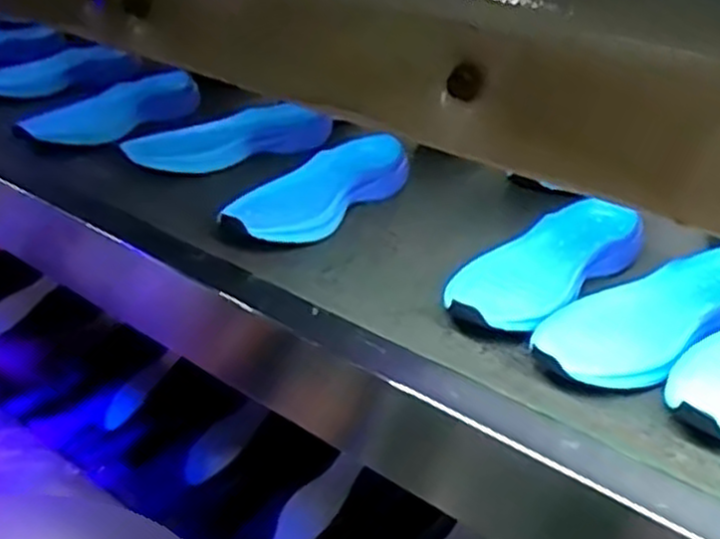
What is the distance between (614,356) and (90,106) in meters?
0.827

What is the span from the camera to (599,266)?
67.9 cm

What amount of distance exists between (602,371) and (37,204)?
2.270ft

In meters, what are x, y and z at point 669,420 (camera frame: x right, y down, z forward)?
(0.214, 0.104, 0.512)

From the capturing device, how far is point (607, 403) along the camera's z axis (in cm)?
53.7

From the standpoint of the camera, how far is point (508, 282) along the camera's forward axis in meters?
0.634

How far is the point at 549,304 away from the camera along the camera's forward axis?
0.621 meters

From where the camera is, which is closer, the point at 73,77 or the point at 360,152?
the point at 360,152

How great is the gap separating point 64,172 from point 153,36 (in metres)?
0.637

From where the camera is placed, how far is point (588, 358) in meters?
0.542

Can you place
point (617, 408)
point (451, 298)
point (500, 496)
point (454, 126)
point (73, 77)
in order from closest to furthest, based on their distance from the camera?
point (454, 126) < point (617, 408) < point (451, 298) < point (500, 496) < point (73, 77)

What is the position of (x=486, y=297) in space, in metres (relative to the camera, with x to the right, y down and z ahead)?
(0.102, 0.023, 0.612)

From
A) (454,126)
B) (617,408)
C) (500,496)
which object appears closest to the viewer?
(454,126)

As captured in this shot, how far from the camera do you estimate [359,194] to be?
810 millimetres

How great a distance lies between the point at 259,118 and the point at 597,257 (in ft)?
1.522

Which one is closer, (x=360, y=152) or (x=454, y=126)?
(x=454, y=126)

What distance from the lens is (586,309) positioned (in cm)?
59.0

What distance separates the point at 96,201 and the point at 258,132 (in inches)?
8.26

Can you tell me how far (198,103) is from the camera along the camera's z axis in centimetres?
110.4

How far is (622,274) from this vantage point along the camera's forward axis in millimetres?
696

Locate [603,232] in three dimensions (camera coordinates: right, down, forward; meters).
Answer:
(0.227, -0.034, 0.705)

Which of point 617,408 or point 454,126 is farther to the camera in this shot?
point 617,408
